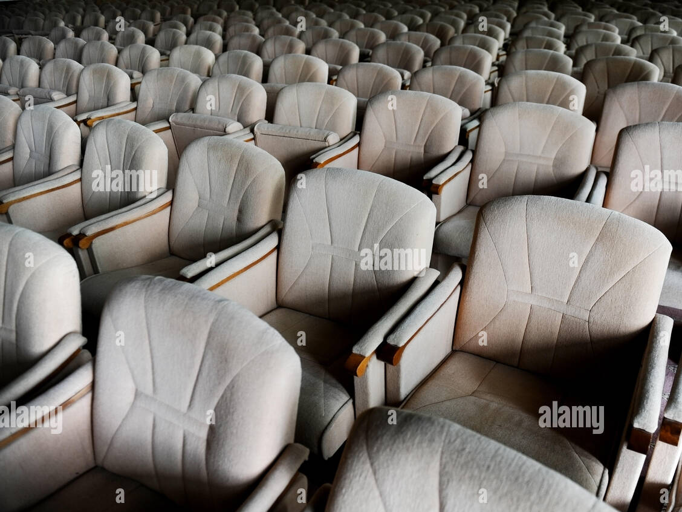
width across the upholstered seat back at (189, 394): 0.5 m
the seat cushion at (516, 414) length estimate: 0.5 m
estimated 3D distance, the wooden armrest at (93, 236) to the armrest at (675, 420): 1.9 m
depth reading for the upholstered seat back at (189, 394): 1.6 m
